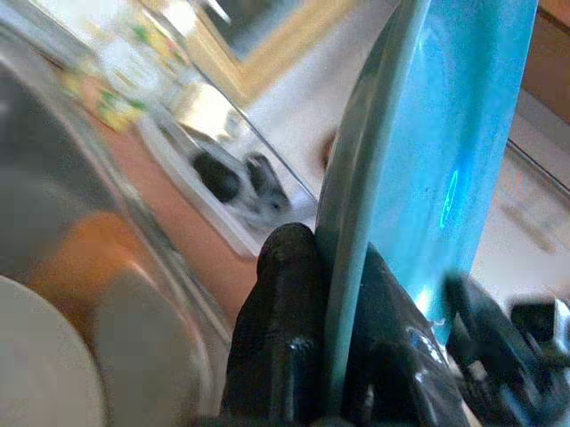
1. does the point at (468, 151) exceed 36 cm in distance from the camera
no
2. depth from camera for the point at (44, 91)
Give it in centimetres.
The point at (44, 91) sits about 31.4 cm away.
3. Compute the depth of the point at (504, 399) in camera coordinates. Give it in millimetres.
About 235 mm.
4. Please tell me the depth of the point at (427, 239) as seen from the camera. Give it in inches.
The depth is 8.0 in.
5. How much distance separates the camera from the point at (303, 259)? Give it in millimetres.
Its depth is about 73 mm.
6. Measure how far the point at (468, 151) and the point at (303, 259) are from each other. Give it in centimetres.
It comes to 16.6 cm.
